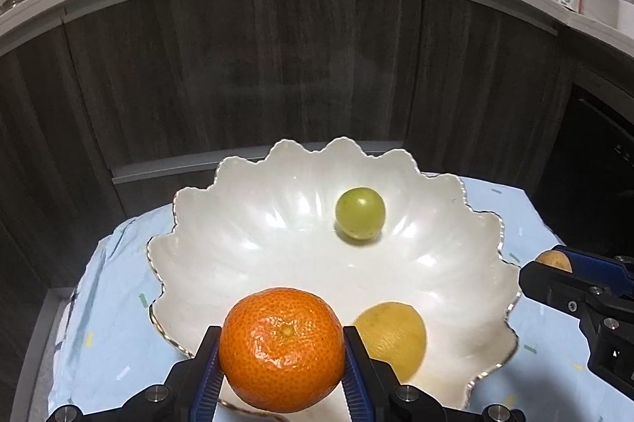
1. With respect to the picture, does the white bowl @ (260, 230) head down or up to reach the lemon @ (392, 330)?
Down
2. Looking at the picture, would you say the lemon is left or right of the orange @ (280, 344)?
Right
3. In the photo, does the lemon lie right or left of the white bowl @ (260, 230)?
Right
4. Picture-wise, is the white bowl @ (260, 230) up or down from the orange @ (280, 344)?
Up
